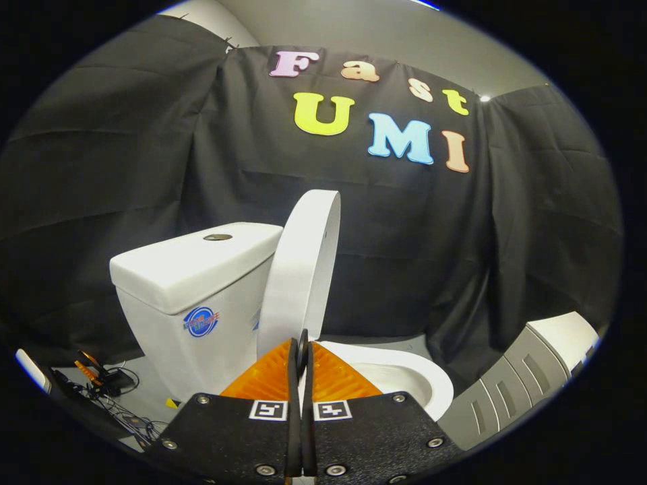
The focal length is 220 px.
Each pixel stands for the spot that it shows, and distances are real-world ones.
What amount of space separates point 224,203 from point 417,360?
3.389 feet

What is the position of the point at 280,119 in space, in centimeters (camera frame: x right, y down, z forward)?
(-21.1, -74.4, 97.3)

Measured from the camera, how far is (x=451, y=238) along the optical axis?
1.075 metres

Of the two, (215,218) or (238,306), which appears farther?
(215,218)

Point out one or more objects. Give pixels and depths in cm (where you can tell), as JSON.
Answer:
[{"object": "white tank", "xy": [191, 283], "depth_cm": 17.4}, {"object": "round flush button", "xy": [218, 238], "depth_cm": 30.6}, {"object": "white toilet lid", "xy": [302, 270]}]

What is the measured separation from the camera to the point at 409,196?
1.046 m

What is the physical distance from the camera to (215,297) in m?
0.209

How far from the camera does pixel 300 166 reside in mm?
1013

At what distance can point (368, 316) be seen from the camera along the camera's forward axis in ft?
3.650

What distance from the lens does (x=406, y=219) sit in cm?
105.8

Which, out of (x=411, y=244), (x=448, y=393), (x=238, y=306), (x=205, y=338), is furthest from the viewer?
(x=411, y=244)

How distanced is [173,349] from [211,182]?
95.8 cm

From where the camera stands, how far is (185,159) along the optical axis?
85.1 cm

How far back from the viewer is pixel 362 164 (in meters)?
1.034

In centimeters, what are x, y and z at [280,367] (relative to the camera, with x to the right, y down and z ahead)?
(-2.2, 7.8, 10.1)

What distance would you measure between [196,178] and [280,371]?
1.083 meters

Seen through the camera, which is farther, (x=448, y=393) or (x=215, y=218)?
(x=215, y=218)

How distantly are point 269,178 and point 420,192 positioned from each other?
762 mm
